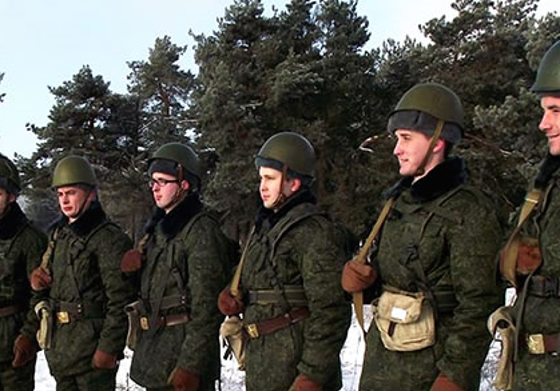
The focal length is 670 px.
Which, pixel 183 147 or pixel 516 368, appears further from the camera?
pixel 183 147

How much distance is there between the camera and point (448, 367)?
3304mm

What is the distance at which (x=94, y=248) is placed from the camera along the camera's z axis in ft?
16.8

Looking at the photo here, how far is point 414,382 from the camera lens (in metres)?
3.44

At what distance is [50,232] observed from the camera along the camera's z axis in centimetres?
561

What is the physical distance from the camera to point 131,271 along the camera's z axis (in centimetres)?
489

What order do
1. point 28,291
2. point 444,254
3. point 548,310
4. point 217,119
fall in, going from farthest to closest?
point 217,119 → point 28,291 → point 444,254 → point 548,310

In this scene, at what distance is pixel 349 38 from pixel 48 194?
15.0m

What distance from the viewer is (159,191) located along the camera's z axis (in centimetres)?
479

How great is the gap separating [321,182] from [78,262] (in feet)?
77.1

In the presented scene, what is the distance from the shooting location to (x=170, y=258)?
4.65m

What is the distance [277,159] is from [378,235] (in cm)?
88

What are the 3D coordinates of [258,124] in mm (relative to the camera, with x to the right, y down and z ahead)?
(-937, -2777, 27218)

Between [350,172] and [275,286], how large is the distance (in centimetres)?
2423

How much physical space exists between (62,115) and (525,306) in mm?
30257

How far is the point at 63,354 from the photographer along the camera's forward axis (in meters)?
4.99

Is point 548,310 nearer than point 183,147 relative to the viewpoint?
Yes

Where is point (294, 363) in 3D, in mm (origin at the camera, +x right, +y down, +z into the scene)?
(85, 1010, 3962)

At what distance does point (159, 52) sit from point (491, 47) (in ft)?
51.1

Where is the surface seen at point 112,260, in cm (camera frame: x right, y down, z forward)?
(-130, 51, 505)

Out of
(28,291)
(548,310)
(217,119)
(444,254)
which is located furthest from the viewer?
(217,119)

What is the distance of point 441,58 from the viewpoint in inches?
1098

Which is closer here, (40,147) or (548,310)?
(548,310)
